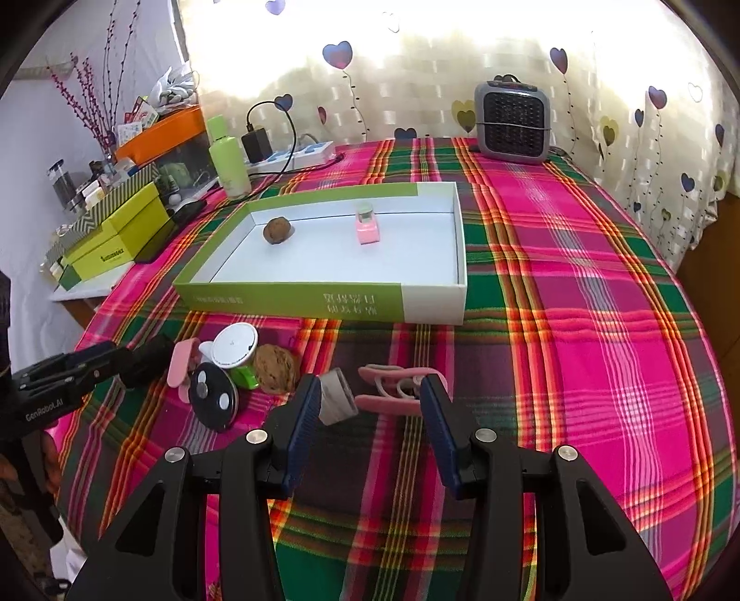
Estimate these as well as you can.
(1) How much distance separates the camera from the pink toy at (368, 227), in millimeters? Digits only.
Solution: 241
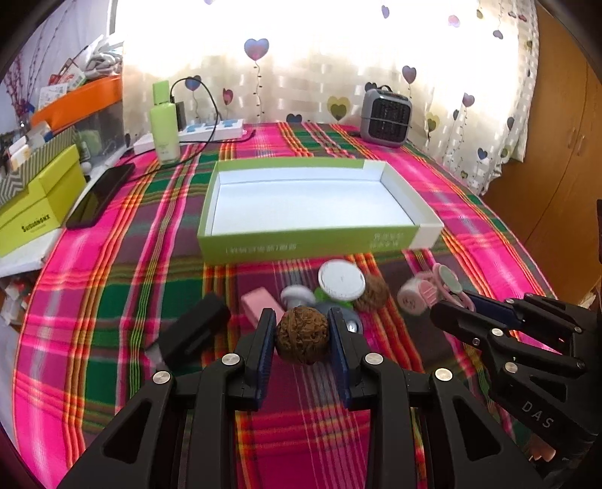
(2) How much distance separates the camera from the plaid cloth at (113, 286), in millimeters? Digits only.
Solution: 169
